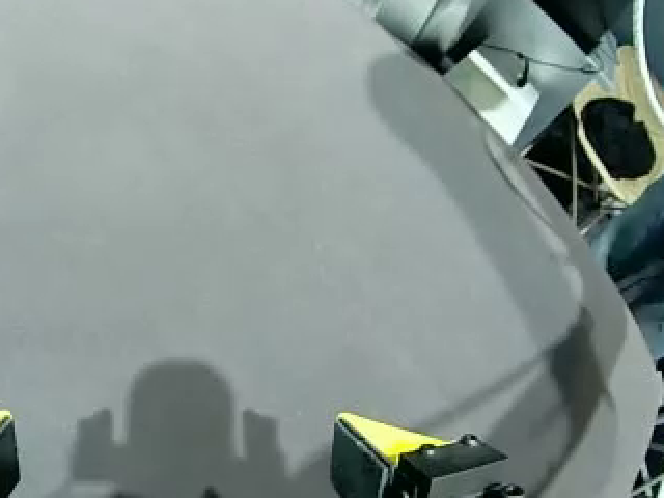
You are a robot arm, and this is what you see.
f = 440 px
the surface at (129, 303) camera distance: 27 centimeters
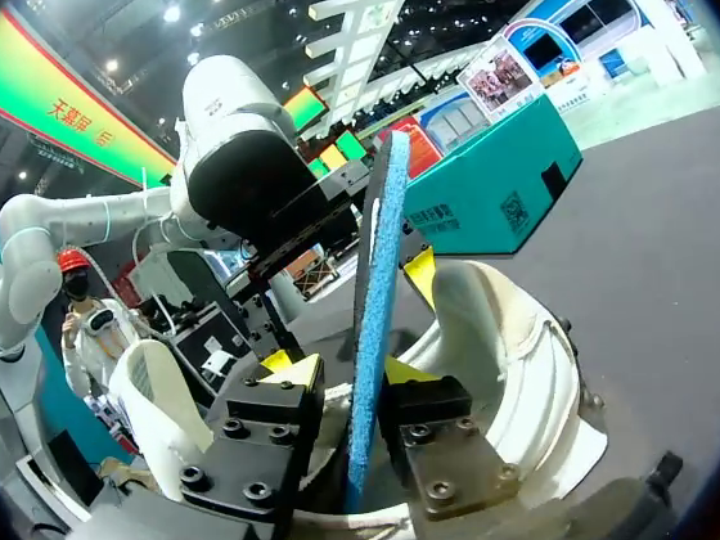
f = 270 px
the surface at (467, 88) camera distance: 581 centimeters
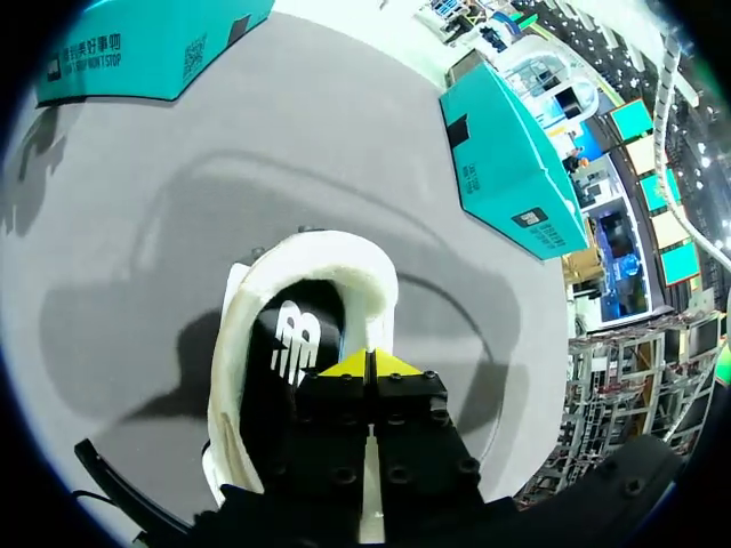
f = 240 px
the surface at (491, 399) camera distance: 29 centimeters
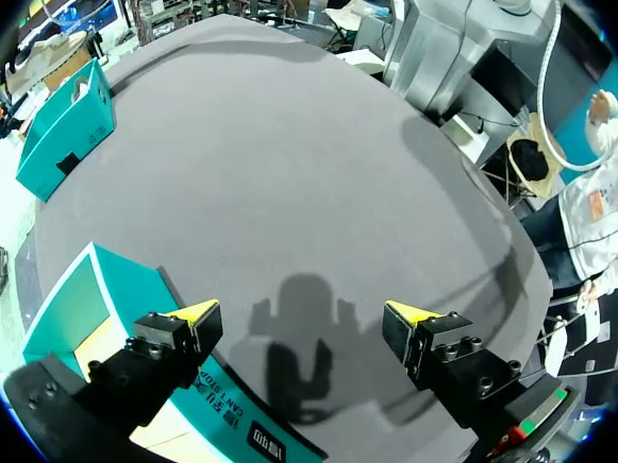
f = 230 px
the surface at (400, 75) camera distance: 64 centimeters
